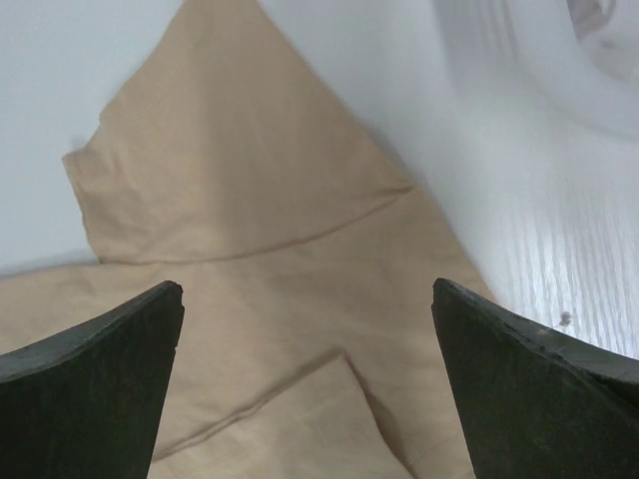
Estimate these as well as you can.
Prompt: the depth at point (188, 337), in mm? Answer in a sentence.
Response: Relative to the camera, point (188, 337) sits at a depth of 290 mm.

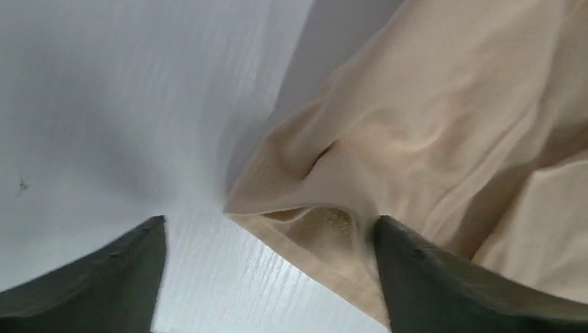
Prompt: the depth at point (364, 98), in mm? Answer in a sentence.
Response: Relative to the camera, point (364, 98) sits at a depth of 147 mm.

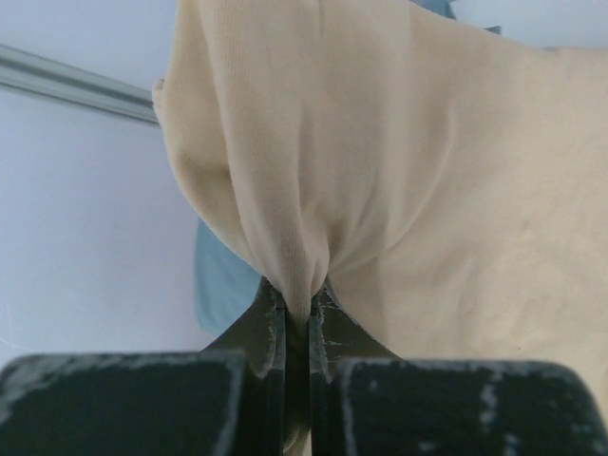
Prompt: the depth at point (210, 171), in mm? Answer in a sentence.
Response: Relative to the camera, point (210, 171) sits at a depth of 127 mm.

